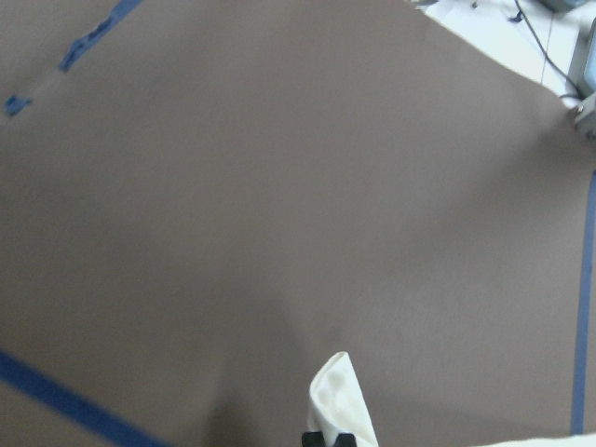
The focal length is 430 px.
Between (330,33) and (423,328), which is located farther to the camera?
(330,33)

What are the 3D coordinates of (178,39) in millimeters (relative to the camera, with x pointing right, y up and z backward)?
(-85, 132, -305)

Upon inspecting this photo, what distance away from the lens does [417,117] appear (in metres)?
0.352

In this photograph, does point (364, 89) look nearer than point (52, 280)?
No

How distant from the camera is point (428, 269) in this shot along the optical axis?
29.3 cm

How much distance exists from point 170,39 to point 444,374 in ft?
0.941

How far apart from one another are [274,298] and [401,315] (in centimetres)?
8.3

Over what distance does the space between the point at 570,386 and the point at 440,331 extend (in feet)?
0.338

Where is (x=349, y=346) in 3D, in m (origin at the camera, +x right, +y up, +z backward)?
(0.030, -0.070, -0.251)

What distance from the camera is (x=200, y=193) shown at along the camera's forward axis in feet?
0.859

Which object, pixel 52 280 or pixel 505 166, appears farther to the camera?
pixel 505 166

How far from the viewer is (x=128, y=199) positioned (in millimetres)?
246

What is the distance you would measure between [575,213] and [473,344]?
0.174 meters

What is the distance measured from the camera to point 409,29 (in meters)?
0.397

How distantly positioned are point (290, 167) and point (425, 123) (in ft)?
0.434

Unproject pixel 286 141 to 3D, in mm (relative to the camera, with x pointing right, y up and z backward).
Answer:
(-8, 59, -299)

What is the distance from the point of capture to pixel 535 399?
0.910ft

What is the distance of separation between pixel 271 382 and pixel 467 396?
0.405ft

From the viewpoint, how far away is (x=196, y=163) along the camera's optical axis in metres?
0.269

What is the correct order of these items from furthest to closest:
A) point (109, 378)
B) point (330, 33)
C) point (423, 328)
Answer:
point (330, 33)
point (423, 328)
point (109, 378)

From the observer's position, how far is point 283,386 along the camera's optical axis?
231mm

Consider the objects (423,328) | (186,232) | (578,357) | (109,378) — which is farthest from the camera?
(578,357)

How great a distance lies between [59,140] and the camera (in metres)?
0.246
